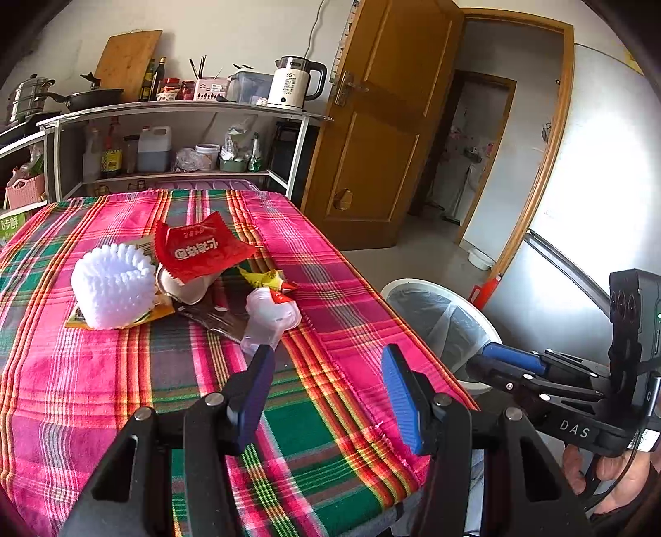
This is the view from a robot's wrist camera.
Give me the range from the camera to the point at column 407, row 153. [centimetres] Depth: 131.5 cm.
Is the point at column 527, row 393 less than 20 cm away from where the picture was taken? yes
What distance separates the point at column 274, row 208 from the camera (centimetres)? 45.9 cm, roughly.
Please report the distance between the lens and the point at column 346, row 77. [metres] Maybe 0.852 m.
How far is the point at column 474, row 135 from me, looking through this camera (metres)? The point at column 474, row 135 sits about 2.695 m away.
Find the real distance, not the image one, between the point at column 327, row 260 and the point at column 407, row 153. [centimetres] 131.8 cm
